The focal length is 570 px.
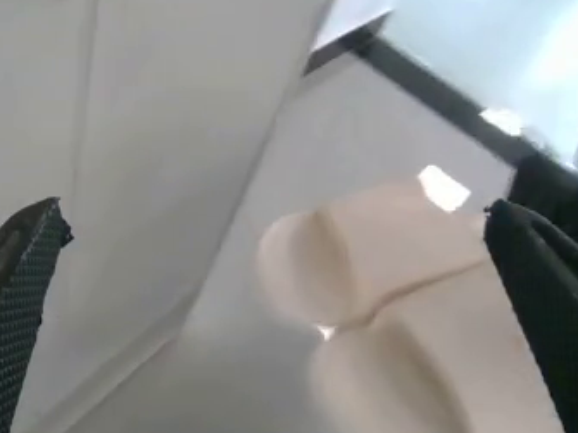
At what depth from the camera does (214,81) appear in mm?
443

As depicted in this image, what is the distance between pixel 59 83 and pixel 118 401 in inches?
25.59

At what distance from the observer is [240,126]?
21.48 inches

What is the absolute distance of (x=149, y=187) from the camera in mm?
458

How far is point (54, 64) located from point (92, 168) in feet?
0.331

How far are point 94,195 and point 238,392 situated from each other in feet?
1.971

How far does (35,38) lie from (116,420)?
674 millimetres

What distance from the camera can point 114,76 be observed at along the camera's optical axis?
0.329m

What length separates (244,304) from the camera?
3.380ft

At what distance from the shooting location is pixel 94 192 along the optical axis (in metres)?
0.388

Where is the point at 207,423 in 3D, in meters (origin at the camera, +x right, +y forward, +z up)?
(-0.127, 0.855, -0.321)

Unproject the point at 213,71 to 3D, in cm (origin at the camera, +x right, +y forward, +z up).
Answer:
(-5.9, 42.8, 10.9)

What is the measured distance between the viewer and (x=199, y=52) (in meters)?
0.395

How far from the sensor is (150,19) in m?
0.325

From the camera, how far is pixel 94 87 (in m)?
0.317

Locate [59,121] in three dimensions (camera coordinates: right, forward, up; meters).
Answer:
(-0.130, 0.309, 0.053)

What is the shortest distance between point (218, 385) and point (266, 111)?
510 mm
